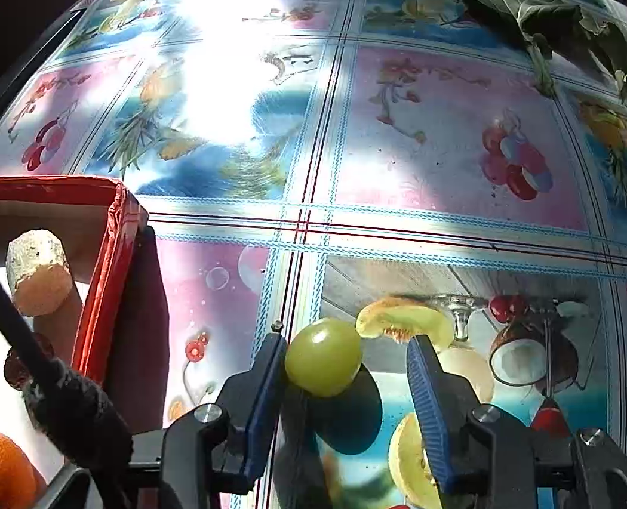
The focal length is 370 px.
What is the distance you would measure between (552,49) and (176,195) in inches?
11.55

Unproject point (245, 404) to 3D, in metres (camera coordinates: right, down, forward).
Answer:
(-0.017, 0.037, 0.084)

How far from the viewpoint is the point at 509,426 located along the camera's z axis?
0.07 m

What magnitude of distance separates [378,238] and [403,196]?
0.02 meters

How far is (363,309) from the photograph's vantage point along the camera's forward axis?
0.13 metres

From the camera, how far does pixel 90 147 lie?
0.19 meters

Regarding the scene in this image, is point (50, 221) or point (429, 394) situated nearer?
point (429, 394)

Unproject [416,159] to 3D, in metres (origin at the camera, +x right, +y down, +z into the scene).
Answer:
(0.047, -0.044, 0.163)

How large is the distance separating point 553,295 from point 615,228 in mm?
63

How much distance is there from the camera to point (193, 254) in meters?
0.15

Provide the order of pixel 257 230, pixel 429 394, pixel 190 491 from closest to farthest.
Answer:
1. pixel 190 491
2. pixel 429 394
3. pixel 257 230

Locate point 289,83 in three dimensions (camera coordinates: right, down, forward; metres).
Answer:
(-0.015, -0.097, 0.192)

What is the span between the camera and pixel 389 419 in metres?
0.12

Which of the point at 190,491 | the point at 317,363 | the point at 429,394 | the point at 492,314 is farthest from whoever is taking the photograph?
the point at 492,314

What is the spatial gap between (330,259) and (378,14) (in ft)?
0.66

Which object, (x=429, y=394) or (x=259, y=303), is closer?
(x=429, y=394)

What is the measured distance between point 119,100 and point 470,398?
0.814 ft

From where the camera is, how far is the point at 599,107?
0.18 metres

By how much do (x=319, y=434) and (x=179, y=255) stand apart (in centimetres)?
9.0

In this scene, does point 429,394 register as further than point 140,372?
No

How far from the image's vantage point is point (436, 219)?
0.487 ft

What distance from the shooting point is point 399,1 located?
237mm

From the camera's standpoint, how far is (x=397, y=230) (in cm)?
14.7
